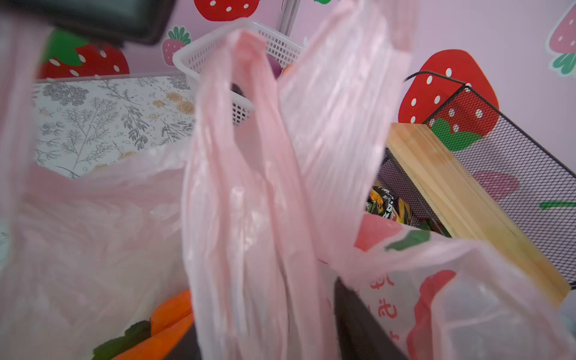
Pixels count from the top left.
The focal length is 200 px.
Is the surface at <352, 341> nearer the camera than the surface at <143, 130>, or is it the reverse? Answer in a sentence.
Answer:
When the surface at <352, 341> and the surface at <143, 130> are compared by distance to the camera, the closer is the surface at <352, 341>.
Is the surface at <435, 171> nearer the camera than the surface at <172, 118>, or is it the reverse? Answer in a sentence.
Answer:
When the surface at <435, 171> and the surface at <172, 118> are compared by distance to the camera, the closer is the surface at <435, 171>.
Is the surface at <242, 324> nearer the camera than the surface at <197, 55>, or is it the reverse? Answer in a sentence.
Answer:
When the surface at <242, 324> and the surface at <197, 55> are compared by distance to the camera, the closer is the surface at <242, 324>.
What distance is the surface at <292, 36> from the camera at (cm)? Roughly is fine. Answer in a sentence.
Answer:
The distance from the camera to the surface at <292, 36> comes out to 64 cm.
